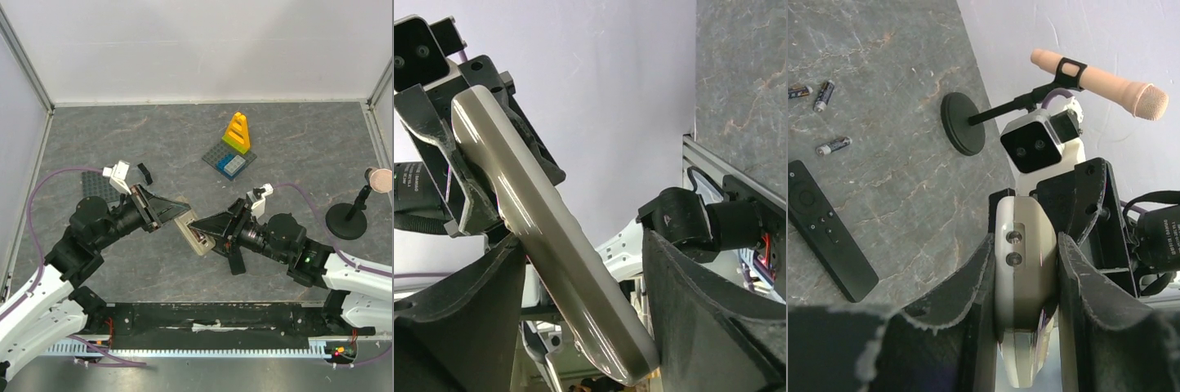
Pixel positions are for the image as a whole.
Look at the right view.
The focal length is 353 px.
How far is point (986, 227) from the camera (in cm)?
64.4
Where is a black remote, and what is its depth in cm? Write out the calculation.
Location: (819, 230)
Opposite edges: (807, 241), (840, 219)
Span in the image = sqrt((840 - 807)**2 + (241 - 219)**2) = 40 px
Actual span ~ 3.7 cm
Depth = focal length * actual span / span in the image = 353 * 3.7 / 40 = 32.7 cm
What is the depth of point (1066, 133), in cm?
28.3
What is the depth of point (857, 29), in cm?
45.3
